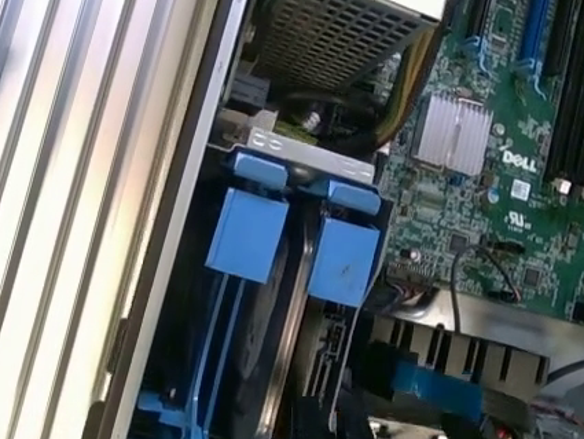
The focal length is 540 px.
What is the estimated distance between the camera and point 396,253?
328 millimetres

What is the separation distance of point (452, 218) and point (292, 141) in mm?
193

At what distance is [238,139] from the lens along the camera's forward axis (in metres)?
0.19

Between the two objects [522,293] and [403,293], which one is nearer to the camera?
[403,293]

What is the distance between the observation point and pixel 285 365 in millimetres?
179

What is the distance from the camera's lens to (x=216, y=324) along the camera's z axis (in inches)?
8.11

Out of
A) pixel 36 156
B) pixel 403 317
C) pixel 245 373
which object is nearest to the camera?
pixel 245 373

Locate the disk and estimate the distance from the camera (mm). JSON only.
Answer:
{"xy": [287, 332], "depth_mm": 182}

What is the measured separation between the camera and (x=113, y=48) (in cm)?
31.1

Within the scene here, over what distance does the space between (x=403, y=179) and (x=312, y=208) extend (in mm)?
153

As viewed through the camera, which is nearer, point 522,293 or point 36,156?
point 36,156

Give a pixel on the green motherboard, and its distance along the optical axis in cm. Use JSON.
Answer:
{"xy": [515, 187], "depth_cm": 34.8}

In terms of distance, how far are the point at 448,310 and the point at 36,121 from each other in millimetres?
275

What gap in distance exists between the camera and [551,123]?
13.99 inches

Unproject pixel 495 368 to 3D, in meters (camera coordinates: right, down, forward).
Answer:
(0.097, 0.071, 0.261)

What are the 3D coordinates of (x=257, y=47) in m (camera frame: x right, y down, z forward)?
(-0.013, -0.064, 0.200)

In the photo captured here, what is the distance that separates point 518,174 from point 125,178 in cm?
24.6

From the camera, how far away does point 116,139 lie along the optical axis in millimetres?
312

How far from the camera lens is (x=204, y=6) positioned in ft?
1.06
